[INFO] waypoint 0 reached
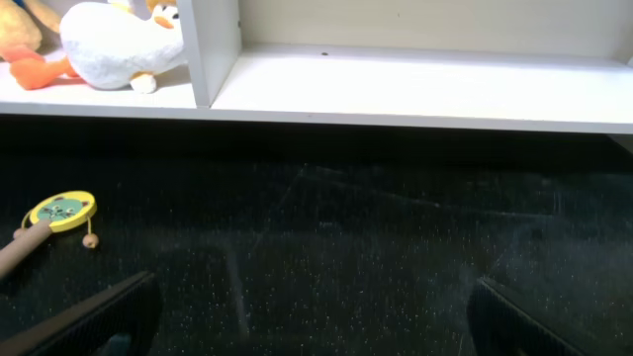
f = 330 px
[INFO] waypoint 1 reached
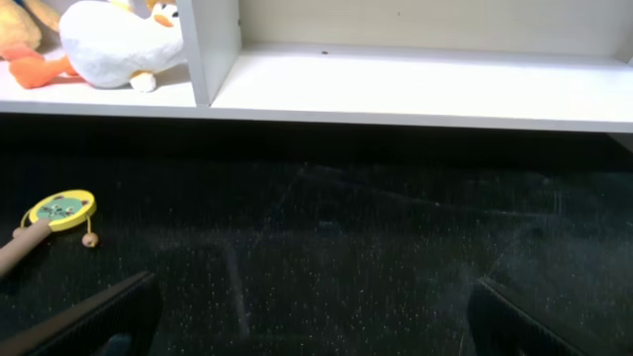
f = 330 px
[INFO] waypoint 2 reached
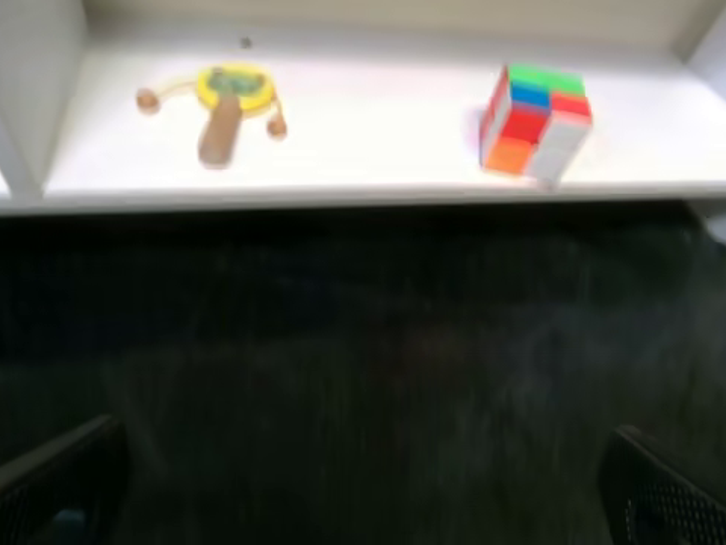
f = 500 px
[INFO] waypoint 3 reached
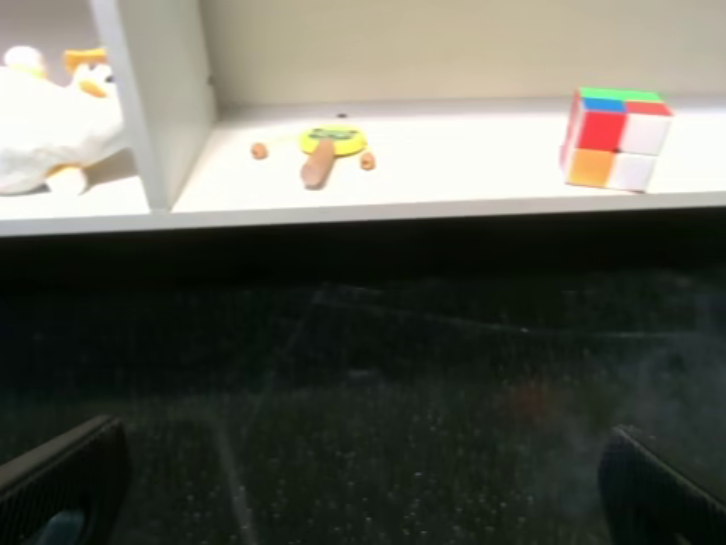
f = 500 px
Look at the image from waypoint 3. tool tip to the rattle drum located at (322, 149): 0.279 m
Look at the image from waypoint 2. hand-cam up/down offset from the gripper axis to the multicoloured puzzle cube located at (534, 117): Up by 0.022 m
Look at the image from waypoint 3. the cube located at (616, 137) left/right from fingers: Right by 0.143 m
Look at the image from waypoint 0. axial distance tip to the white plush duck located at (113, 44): 0.227 m
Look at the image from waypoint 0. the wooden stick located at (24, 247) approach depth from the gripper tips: 0.124 m
